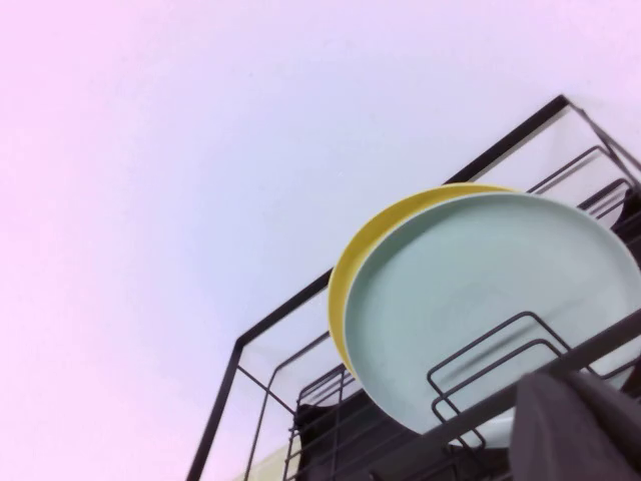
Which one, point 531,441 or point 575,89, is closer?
point 531,441

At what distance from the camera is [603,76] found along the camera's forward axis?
478 millimetres

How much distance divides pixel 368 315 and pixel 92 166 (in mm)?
300

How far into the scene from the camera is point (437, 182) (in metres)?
0.517

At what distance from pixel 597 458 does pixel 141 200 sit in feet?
1.729

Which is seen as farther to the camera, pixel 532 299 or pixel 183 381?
pixel 183 381

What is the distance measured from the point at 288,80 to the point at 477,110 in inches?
6.12

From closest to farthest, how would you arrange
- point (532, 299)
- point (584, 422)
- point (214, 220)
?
point (584, 422) < point (532, 299) < point (214, 220)

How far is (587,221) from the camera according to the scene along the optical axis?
1.270 ft

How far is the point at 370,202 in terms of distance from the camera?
53.3 centimetres

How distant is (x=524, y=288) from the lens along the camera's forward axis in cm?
41.1

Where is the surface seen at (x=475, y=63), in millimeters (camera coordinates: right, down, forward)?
(121, -147, 474)

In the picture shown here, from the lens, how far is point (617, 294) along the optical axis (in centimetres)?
39.3

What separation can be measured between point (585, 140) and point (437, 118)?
0.121m

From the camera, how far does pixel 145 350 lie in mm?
629

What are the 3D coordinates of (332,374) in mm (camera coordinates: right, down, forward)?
(14, 126, 634)

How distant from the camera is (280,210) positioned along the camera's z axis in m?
0.550

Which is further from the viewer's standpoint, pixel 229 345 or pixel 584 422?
pixel 229 345

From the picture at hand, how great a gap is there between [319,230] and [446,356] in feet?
0.581

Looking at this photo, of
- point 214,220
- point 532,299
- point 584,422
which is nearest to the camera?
point 584,422

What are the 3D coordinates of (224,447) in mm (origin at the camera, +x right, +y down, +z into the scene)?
(-106, 218, 685)

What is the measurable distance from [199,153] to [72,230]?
15.3 centimetres

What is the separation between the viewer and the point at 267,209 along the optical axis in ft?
1.812
